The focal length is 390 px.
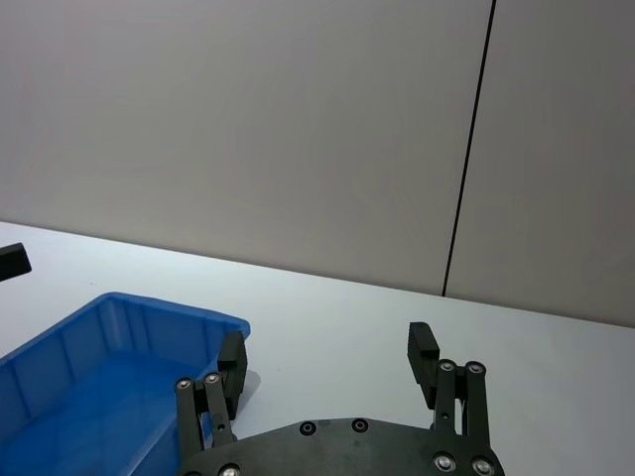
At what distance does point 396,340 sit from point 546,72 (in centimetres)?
33.5

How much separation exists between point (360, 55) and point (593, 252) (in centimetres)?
36.2

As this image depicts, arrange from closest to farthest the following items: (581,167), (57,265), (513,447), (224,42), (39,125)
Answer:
(513,447)
(581,167)
(224,42)
(57,265)
(39,125)

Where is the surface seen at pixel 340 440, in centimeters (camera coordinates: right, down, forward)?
(0.6, 5.2, 10.0)

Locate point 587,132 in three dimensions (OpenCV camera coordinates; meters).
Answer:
(0.291, -0.114, 0.413)

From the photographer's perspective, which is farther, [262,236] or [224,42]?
[262,236]

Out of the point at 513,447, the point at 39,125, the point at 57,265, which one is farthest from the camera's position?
the point at 39,125

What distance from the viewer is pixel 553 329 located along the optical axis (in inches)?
18.66

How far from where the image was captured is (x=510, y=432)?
0.347 metres

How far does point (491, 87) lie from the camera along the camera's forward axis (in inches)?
16.96

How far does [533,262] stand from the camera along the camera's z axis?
0.487 meters

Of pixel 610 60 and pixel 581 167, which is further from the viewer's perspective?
pixel 581 167

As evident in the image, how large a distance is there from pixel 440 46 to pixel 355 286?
0.328 m

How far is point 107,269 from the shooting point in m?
0.610

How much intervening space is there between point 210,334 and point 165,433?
0.430 feet

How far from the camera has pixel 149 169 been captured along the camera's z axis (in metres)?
0.631

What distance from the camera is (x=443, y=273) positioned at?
539 mm

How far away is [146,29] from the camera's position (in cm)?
53.3

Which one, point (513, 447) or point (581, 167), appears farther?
point (581, 167)

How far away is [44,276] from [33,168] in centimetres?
25.1

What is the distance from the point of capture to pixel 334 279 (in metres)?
0.593

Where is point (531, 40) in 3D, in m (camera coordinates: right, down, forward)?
(0.224, -0.206, 0.401)

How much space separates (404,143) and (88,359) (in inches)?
16.98
